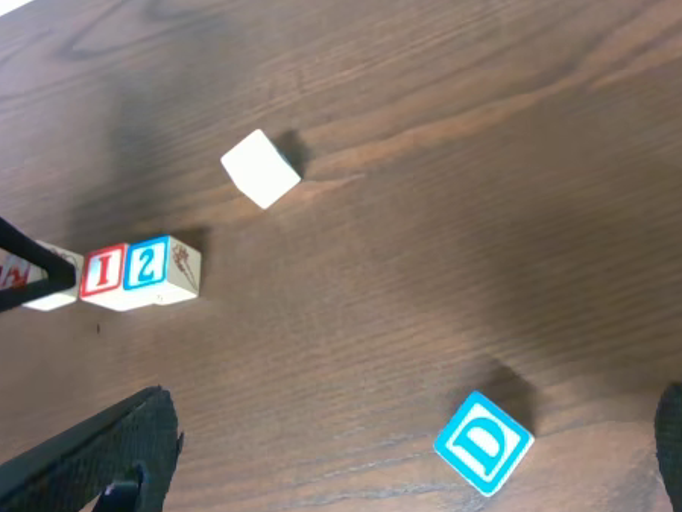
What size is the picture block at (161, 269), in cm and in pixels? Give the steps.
True size ≈ 4.1 cm
Edge pixels: (161, 237), (161, 304)
Apparent size = 304 − 237 = 67 px
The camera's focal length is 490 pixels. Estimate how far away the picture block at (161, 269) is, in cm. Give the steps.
Depth = focal length × true size ÷ apparent size = 490 × 4.1 ÷ 67 = 30.0 cm
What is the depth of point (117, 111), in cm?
38.8
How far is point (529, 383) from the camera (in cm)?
23.1
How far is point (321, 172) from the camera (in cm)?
31.0
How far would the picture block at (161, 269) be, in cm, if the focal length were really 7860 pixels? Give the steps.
Depth = focal length × true size ÷ apparent size = 7860 × 4.1 ÷ 67 = 481.0 cm
